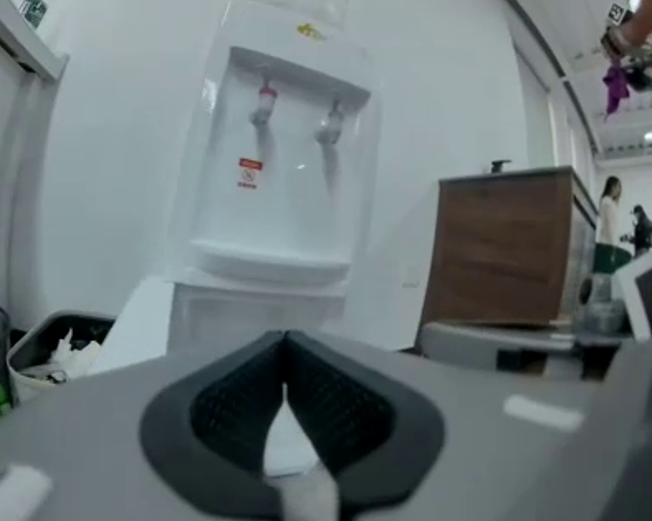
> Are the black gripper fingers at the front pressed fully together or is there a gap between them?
There's a gap between them
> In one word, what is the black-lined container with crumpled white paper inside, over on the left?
Bin
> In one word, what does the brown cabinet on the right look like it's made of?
Wood
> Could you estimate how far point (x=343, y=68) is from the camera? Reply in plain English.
The camera's distance to point (x=343, y=68) comes out to 32.8 centimeters.
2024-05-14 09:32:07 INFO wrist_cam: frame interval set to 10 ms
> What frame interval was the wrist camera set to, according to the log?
10 ms
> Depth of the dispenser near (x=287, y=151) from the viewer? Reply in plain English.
The camera sees the dispenser near (x=287, y=151) at a depth of 34.4 centimeters.
